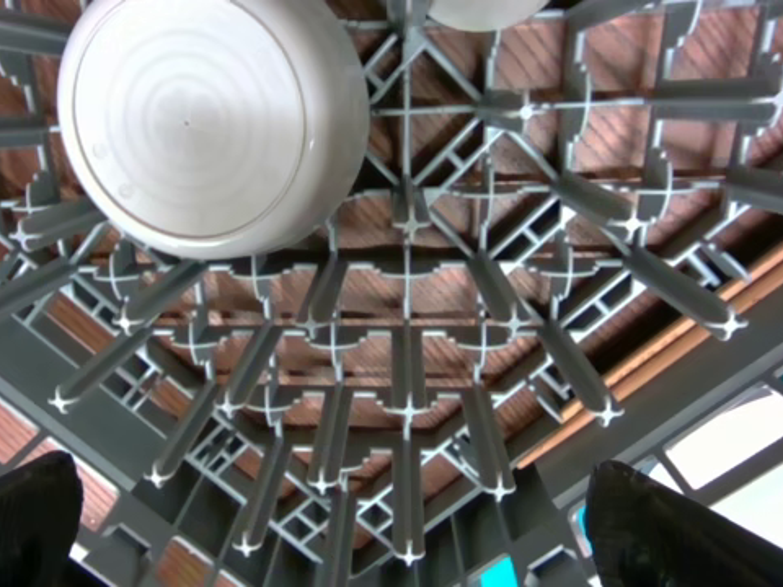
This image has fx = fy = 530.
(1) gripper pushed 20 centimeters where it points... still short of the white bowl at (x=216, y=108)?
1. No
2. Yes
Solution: 1.
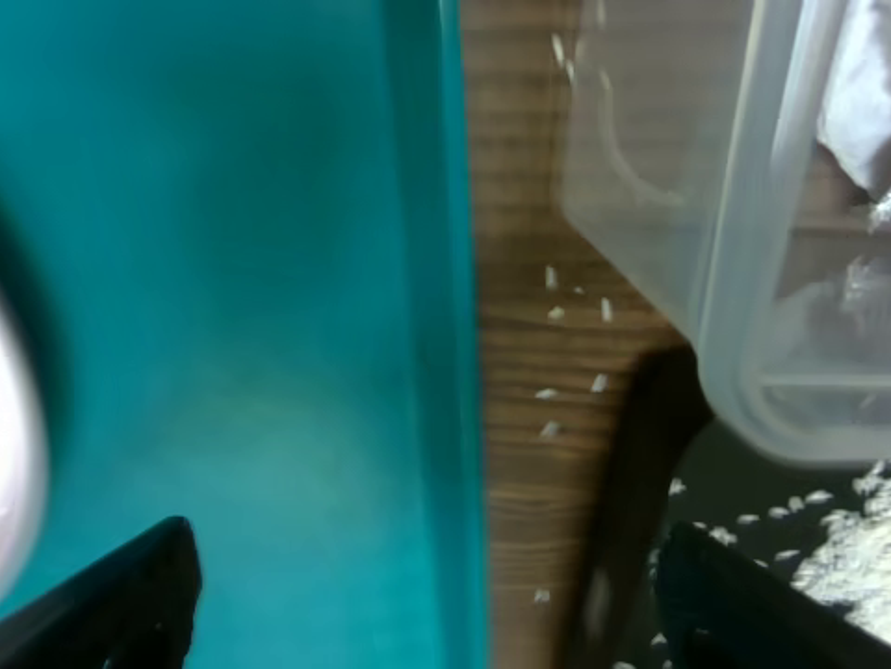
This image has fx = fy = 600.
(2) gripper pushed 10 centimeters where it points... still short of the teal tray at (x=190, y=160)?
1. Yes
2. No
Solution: 2.
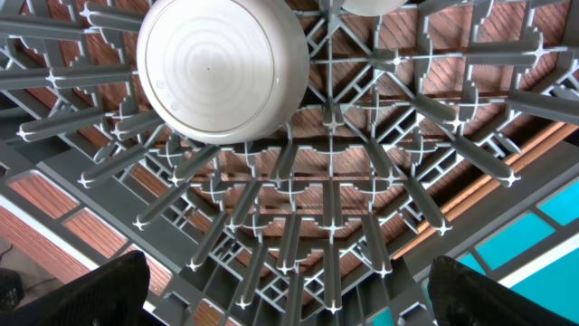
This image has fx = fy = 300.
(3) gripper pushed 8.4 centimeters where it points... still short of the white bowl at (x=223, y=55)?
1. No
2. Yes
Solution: 2.
